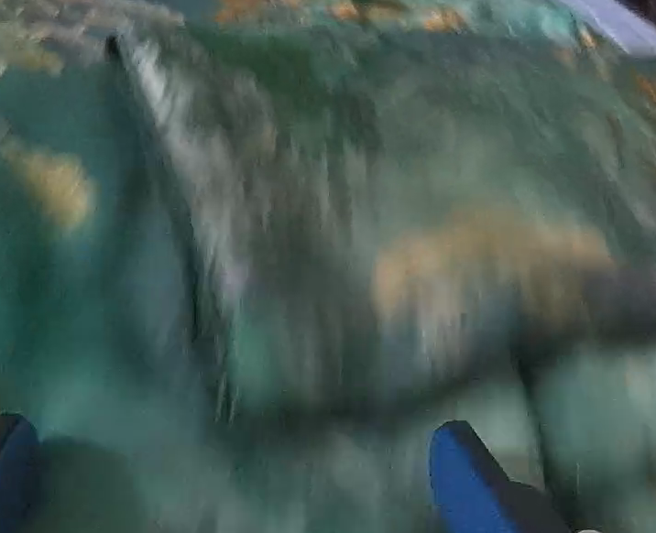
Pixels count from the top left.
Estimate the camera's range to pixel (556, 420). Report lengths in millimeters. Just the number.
141

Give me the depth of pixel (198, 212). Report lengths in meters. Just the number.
0.144

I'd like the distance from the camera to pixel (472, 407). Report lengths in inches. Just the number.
5.2

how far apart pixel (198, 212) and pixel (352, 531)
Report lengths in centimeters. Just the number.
8.7

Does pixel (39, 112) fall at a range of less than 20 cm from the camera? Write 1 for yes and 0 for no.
1

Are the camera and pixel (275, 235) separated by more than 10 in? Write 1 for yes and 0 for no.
0

